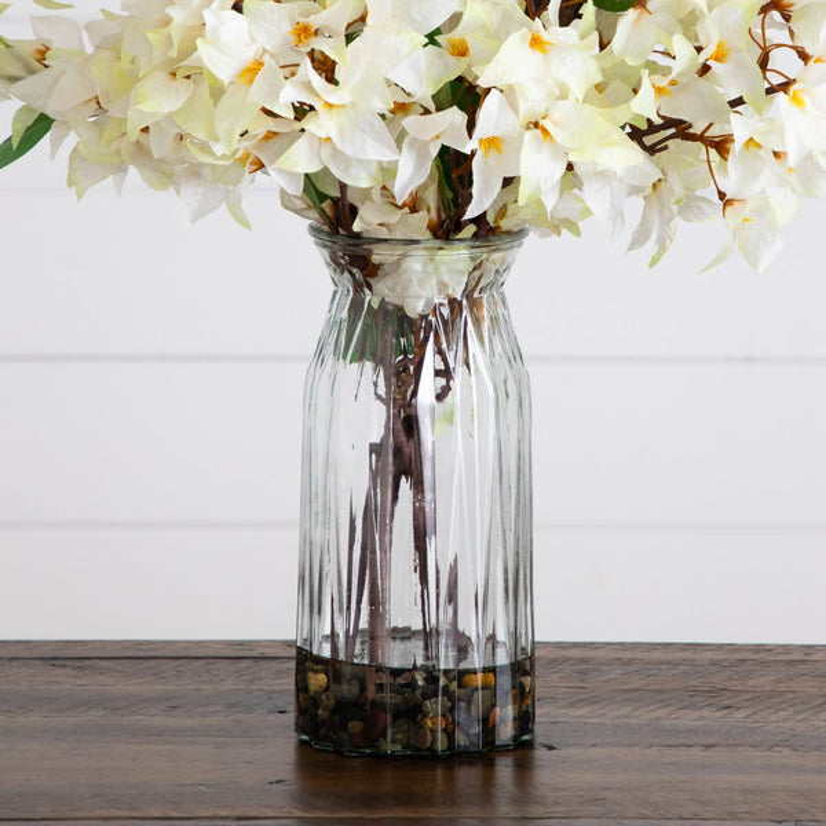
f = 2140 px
Longest side of the vase neck — how long (millimeters)? Return JSON.
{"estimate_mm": 82}

Longest side of the white flower at (493, 150) — how long (millimeters)? Return JSON.
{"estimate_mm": 50}

Longest side of the vase rim — how long (millimeters)? Return JSON.
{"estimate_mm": 93}

Longest side of the ribbed glass vase at (416, 504) — how long (millimeters)? Return JSON.
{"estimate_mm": 234}

Longest side of the vase base — how long (millimeters)? Return JSON.
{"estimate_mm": 110}

How far back from the lens is the ribbed glass vase at (416, 504) (millimeters)? Return JSON.
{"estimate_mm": 981}

the depth at the vase base (millimeters)? Return JSON.
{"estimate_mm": 988}

What's the distance to the white flower at (493, 150) from the camera position (millimeters)? Return JSON.
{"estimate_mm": 892}

